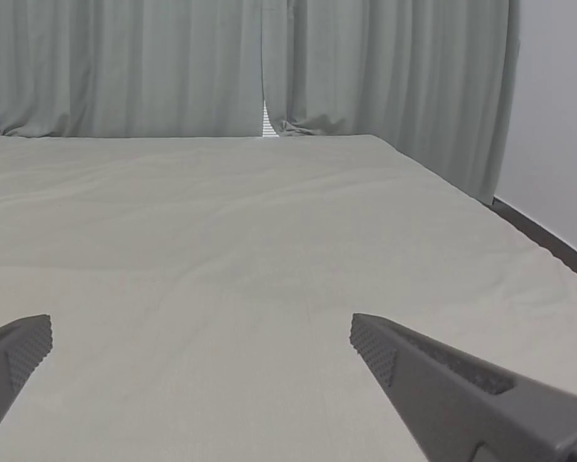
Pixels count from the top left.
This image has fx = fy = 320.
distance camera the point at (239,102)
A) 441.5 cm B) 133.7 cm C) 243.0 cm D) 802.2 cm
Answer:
B)
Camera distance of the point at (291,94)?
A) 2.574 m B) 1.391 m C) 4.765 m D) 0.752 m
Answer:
B)
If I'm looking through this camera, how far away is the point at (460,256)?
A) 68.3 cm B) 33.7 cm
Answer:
A)
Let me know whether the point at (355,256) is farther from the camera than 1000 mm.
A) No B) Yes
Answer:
A)
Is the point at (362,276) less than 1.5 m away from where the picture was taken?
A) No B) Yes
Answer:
B)
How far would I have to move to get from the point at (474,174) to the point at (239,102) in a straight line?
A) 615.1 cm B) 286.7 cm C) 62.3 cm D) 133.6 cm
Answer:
D)
